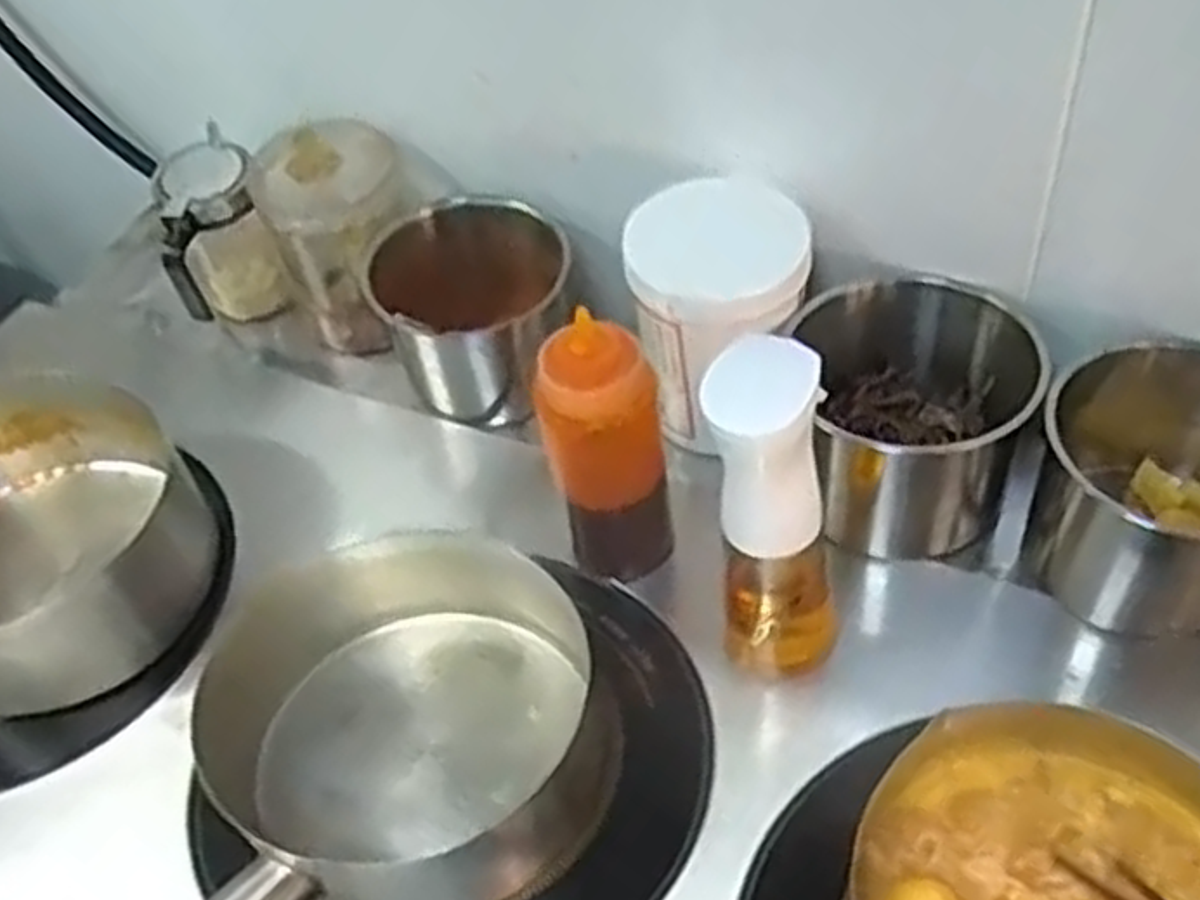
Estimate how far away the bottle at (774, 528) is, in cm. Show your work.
Edge pixels: (757, 334), (777, 679)
Physical size ≈ 18.3 cm
Size in pixels = √((777 - 757)² + (679 - 334)²) = 346 px
Focal length ≈ 1210 px
Distance = focal length × physical size / size in pixels = 1210 × 18.3 / 346 = 64.0 cm
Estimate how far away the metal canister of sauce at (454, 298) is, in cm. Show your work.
Edge pixels: (467, 196), (467, 425)
Physical size ≈ 15.8 cm
Size in pixels = 425 - 196 = 229 px
Distance = focal length × physical size / size in pixels = 1210 × 15.8 / 229 = 83.5 cm
